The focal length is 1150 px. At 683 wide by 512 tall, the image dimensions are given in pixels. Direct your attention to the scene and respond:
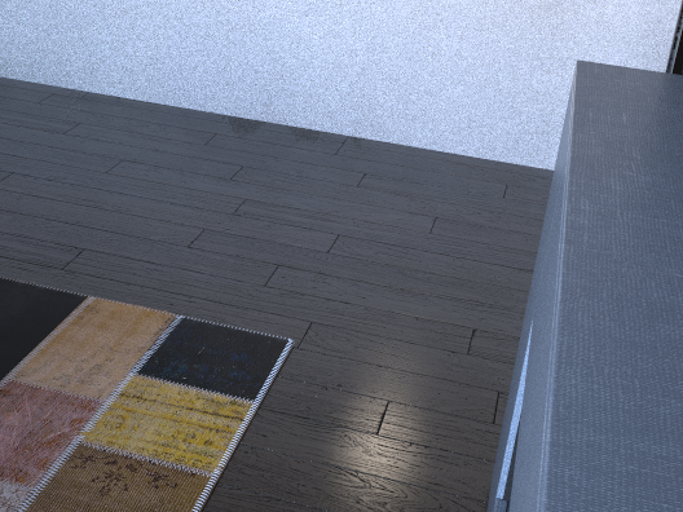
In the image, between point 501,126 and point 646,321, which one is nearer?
point 646,321

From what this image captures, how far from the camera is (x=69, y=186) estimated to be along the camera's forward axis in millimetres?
3486

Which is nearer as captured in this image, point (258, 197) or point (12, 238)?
point (12, 238)

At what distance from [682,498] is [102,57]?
3948mm

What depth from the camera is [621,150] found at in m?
1.49

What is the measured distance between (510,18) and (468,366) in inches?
68.9

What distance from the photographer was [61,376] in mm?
2414

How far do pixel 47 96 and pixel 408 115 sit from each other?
139 cm

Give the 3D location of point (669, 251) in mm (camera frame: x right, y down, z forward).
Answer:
(323, -5, 1171)

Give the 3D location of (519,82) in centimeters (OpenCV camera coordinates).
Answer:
(63, -62, 414)

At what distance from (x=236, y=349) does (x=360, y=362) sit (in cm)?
29

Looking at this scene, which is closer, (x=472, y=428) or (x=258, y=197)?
(x=472, y=428)

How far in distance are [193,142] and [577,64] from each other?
2283 mm

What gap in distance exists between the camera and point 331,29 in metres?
4.20

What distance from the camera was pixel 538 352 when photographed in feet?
3.99

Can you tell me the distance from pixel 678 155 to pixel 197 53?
3071mm

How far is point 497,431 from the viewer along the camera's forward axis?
2.47 meters

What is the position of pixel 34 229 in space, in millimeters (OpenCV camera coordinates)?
(-858, -74, 3146)

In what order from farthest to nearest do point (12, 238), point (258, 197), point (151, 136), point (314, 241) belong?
point (151, 136), point (258, 197), point (314, 241), point (12, 238)

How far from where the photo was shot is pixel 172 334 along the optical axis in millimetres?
2658

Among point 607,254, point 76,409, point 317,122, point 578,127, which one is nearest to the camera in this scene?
point 607,254

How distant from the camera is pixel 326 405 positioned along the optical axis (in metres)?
2.47

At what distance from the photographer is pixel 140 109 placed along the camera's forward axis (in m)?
4.34
